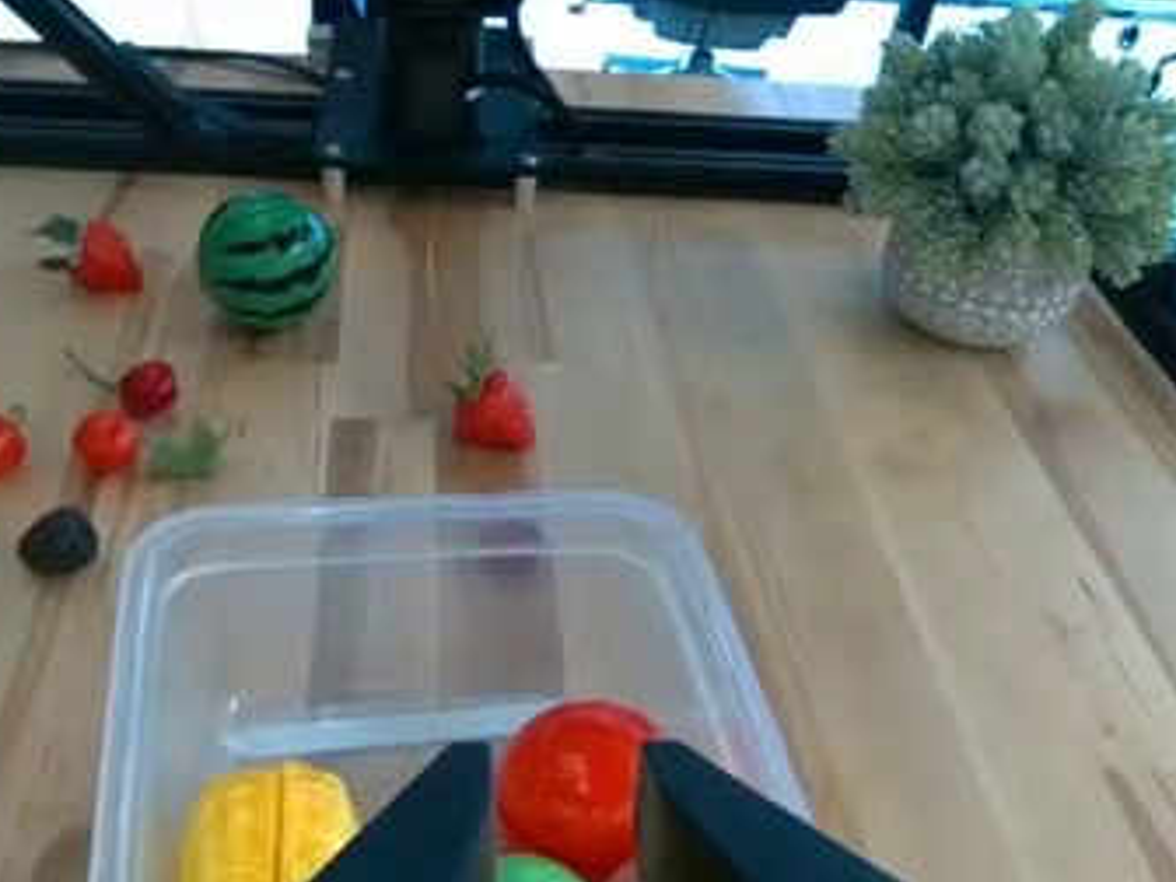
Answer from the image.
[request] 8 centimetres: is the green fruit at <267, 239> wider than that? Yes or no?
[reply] no
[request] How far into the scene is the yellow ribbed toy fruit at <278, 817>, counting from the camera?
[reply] 29.0 centimetres
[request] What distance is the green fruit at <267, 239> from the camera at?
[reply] 46.8 centimetres
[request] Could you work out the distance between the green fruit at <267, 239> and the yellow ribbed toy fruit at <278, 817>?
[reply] 27.3 centimetres
